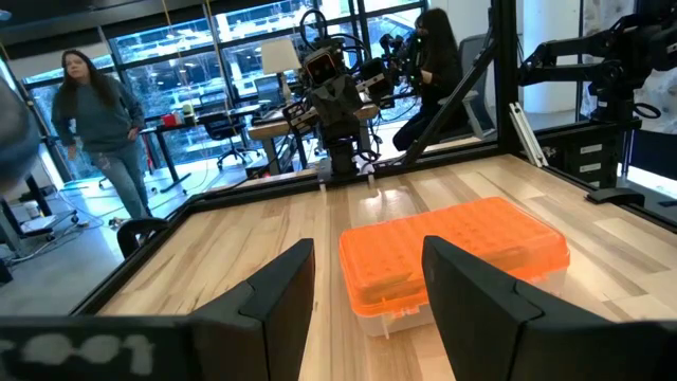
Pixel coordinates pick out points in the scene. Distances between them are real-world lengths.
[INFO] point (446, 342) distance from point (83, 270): 337 cm
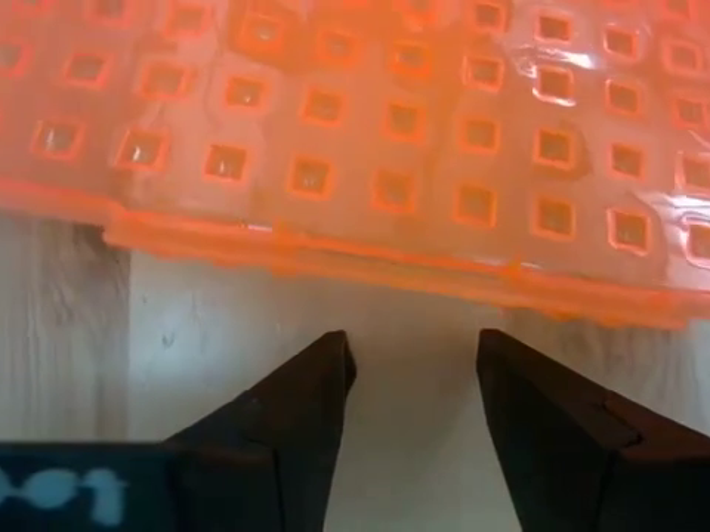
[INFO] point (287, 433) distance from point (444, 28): 11 cm
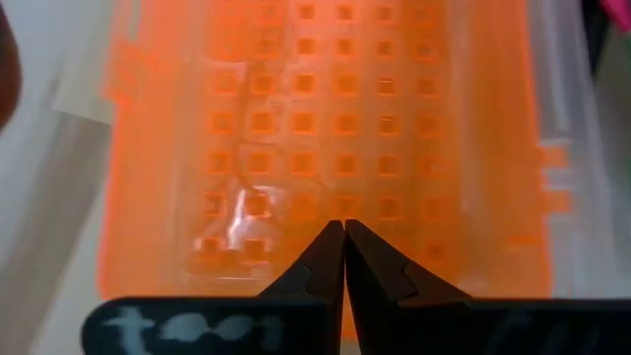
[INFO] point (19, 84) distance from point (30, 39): 2 cm
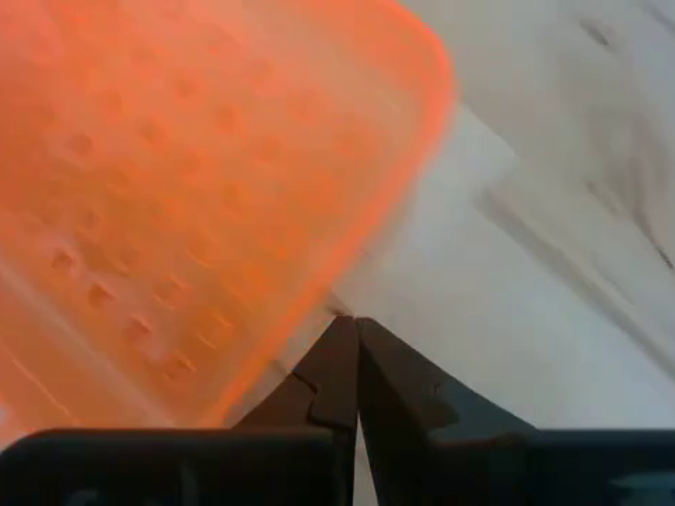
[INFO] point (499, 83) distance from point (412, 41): 3 cm
